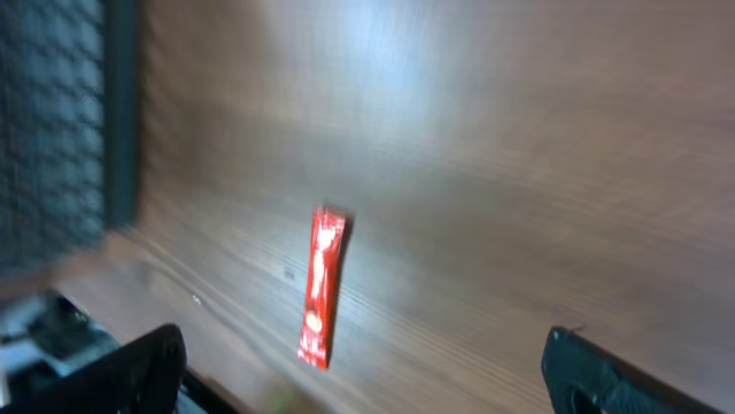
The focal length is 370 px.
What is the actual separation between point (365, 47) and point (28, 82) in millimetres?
326

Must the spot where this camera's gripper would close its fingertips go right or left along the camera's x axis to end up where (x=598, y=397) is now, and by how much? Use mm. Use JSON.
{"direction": "right", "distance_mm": 47}

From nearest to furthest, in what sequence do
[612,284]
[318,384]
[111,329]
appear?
[612,284] < [318,384] < [111,329]

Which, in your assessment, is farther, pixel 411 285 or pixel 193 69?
pixel 193 69

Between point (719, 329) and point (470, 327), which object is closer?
point (719, 329)

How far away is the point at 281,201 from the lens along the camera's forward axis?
34.3cm

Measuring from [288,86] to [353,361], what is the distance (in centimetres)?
24.6

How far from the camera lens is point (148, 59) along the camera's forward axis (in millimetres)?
413

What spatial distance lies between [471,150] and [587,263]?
97mm

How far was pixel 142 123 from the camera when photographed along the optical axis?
17.35 inches

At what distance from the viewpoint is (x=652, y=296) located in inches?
8.06

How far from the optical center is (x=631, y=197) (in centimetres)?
20.2

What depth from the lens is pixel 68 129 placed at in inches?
15.34

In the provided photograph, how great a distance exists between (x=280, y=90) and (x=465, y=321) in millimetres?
239

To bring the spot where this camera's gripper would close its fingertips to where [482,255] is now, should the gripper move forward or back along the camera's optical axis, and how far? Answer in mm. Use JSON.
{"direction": "forward", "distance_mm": 157}

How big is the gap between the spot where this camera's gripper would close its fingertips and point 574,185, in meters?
0.179

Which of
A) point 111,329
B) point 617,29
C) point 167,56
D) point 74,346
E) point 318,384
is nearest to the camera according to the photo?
point 617,29

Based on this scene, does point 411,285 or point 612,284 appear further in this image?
point 411,285

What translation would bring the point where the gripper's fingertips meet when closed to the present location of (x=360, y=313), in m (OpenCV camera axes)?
(-0.003, 0.056, 0.222)

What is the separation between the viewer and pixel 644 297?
0.207 metres

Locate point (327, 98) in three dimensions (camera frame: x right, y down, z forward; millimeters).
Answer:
(-29, -86, 296)

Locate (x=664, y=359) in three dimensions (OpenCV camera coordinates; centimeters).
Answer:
(16.9, 8.6, 20.7)

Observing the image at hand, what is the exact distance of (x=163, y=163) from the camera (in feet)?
1.423

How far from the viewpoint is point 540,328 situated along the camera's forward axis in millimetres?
240

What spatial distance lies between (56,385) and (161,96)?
0.420 meters

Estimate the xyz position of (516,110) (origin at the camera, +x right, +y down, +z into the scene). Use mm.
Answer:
(92, -58, 225)

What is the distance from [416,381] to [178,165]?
0.335 meters
